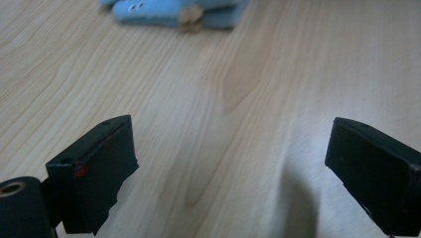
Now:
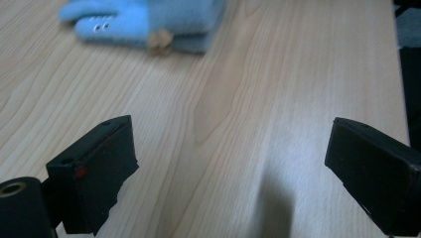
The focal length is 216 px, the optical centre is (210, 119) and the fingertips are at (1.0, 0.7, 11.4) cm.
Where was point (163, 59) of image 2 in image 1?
[193, 36]
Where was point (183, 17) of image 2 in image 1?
out of view
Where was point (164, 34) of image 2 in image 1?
[194, 8]
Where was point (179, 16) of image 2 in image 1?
out of view
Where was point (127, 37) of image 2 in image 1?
[160, 14]
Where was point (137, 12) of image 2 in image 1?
out of view
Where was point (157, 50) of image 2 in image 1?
[187, 26]
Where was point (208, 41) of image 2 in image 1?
[237, 14]
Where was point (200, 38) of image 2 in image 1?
[229, 11]
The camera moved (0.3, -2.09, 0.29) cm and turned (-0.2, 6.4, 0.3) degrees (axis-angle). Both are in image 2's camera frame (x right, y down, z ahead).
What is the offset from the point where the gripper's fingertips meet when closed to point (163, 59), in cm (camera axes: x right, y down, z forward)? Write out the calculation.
Same point in image 1: (193, 36)
Lens distortion: small
With the camera's turn undone = (193, 36) rotated by (0.2, -6.4, -0.3) degrees = (168, 34)
Parallax in y = 34 − 59 = -25 px
Pixels from centre = 34 − 119 = -85 px
Depth = (focal length × move down − pixels from centre × move ahead) / parallax = (216 × (-2.09) − (-85) × 0.29) / (-25) = (-451.44 − (-24.65)) / (-25) = -426.79 / (-25) = 17.1 cm
Right of the camera = (x − centre x) × depth / focal length = (163 − 210) × 17.1 / 216 = -3.7 cm
Down from the camera = (y − centre y) × depth / focal length = (59 − 119) × 17.1 / 216 = -4.8 cm
From the fingertips = (right, down, depth) − fingertips = (-3.7, -4.8, 17.1) − (1.0, 0.7, 11.4) = (-4.7, -5.5, 5.7) cm
Is that point where the fingertips would close? no
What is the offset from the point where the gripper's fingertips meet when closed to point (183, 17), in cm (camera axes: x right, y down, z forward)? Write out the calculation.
Same point in image 1: out of view, so can't triangulate
Depth ≈ 13.8 cm
Right of the camera = (x − centre x) × depth / focal length = (183 − 210) × 13.8 / 216 = -1.7 cm
Down from the camera = (y − centre y) × depth / focal length = (17 − 119) × 13.8 / 216 = -6.5 cm
From the fingertips = (right, down, depth) − fingertips = (-1.7, -6.5, 13.8) − (1.0, 0.7, 11.4) = (-2.7, -7.2, 2.4) cm
Is that point where the fingertips would close? no
